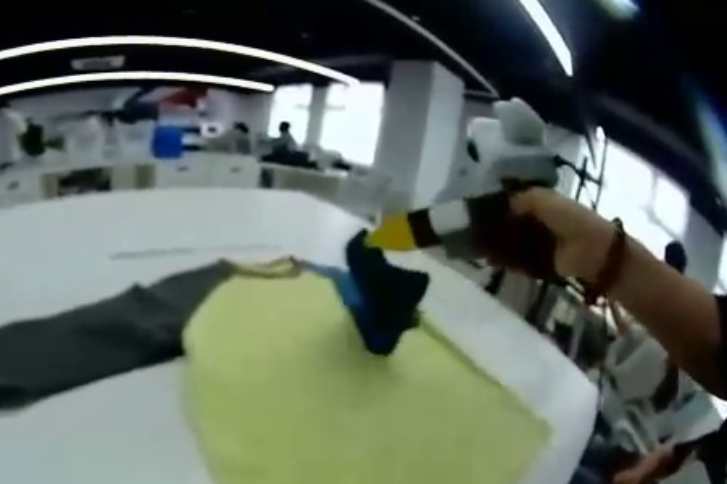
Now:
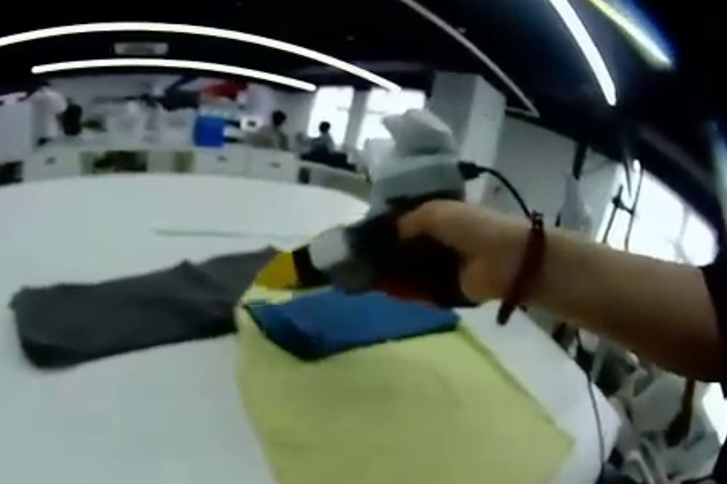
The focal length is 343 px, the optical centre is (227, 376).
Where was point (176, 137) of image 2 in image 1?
[136, 151]
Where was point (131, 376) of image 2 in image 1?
[83, 410]
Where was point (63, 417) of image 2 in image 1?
[22, 455]
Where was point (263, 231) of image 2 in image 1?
[217, 244]
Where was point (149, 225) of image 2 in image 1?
[104, 248]
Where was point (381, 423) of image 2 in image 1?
[334, 434]
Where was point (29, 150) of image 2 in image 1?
out of view
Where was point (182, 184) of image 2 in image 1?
[141, 201]
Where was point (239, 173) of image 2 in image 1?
[199, 183]
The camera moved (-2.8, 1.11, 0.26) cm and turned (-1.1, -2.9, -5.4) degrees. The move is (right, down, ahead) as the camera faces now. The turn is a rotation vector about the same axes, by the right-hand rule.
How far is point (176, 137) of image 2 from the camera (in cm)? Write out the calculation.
In image 1: (136, 151)
Lens distortion: too large to triangulate
Estimated depth ≈ 197.7 cm
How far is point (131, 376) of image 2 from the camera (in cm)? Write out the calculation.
In image 1: (83, 410)
Lens distortion: too large to triangulate
Estimated depth ≈ 25.1 cm
